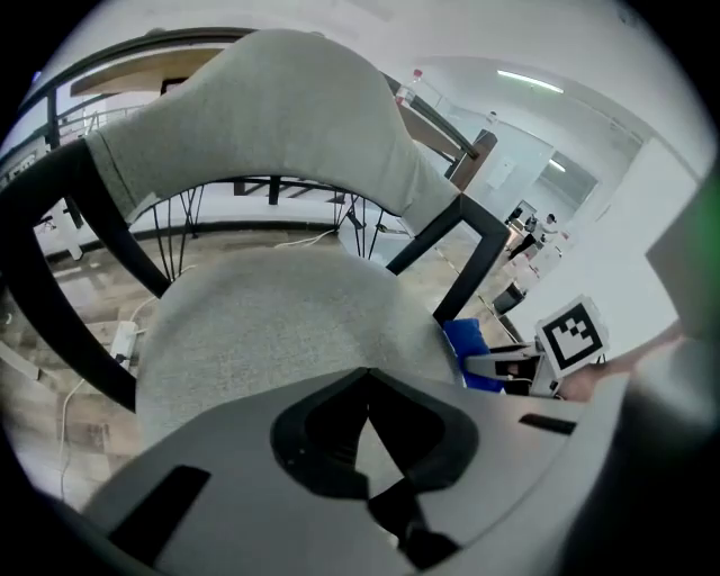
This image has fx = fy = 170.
Need depth of the grey chair seat at (x=270, y=336) from the camera. Give it in centimetres.
16.7

Need depth of the blue cloth at (x=466, y=342) from the camera. Give it in centimetres.
23.1

Need depth of pixel (x=488, y=368) from the camera. Give it in centimetres.
18.2

